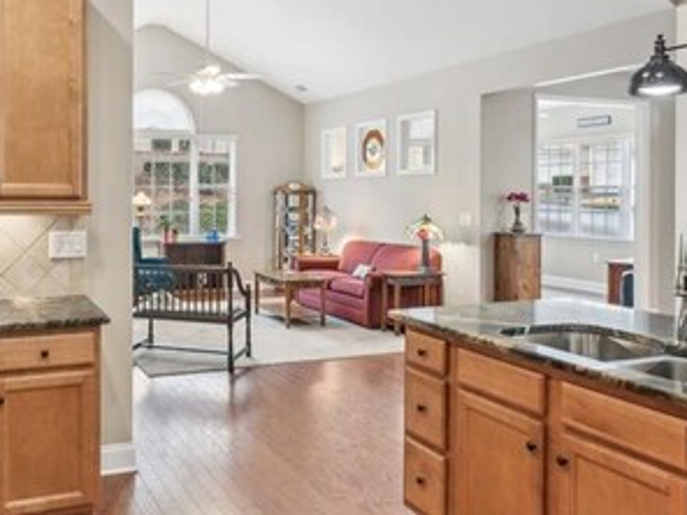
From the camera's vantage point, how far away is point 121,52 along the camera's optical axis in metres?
3.28

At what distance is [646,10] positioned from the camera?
5.58 meters

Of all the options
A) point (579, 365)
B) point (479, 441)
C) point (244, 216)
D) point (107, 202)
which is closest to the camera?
point (579, 365)

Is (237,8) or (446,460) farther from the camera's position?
(237,8)

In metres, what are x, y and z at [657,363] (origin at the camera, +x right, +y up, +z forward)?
(1.02, -0.34, 2.59)

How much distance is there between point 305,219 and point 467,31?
4.33 metres

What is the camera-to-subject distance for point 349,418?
15.5 ft

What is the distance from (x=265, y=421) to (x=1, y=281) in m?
2.07

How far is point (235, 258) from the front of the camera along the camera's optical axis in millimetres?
10478

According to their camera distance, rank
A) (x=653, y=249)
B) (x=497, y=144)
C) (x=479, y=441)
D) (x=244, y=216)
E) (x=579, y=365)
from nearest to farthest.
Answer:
(x=579, y=365)
(x=479, y=441)
(x=653, y=249)
(x=497, y=144)
(x=244, y=216)

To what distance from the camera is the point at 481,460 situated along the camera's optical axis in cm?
272

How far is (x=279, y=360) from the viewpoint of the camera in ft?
20.2

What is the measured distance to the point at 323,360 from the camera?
6.25 metres

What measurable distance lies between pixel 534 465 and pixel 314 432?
2.13 metres

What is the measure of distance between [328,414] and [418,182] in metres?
4.36

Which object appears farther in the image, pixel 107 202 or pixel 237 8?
pixel 237 8

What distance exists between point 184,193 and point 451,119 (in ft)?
14.0

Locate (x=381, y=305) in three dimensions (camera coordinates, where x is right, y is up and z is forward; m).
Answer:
(0.37, -0.49, 7.77)

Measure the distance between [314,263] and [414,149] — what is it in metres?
1.94

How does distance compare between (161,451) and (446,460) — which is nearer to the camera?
(446,460)

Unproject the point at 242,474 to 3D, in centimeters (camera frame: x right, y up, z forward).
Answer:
(-55, -113, 369)

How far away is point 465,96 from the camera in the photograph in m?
7.73

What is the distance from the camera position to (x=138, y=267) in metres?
6.07
